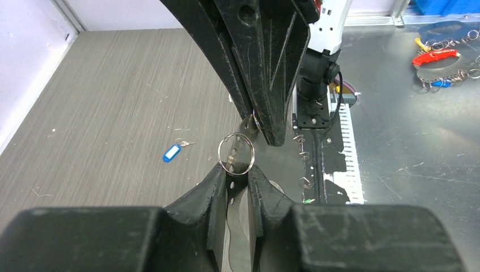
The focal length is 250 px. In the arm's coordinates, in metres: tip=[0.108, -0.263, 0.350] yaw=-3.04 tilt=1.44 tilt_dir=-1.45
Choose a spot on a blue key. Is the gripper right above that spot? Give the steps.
Blue key: pixel (171, 152)
Spot straight below the gripper: (235, 166)
Offset right in the picture: about -0.193 m
Offset up in the picture: about 0.200 m
Picture right, in the arm's axes = (cos(yaw), sin(yaw)) = (cos(-3.04), sin(-3.04)) = (-0.995, -0.101)
Picture up, in the arm's axes = (-sin(yaw), cos(yaw)) = (0.101, -0.995)
Move = offset right * picture right + offset up * picture up = -0.193 * (-0.995, -0.101) + 0.200 * (0.101, -0.995) = (0.212, -0.180) m
Goal = tip + move = (0.108, -0.263) + (0.212, -0.180) = (0.320, -0.443) m
Length of the move = sqrt(0.212^2 + (-0.180)^2) = 0.278 m
Lined up (within 0.02 m)? 0.278 >= 0.02, so no
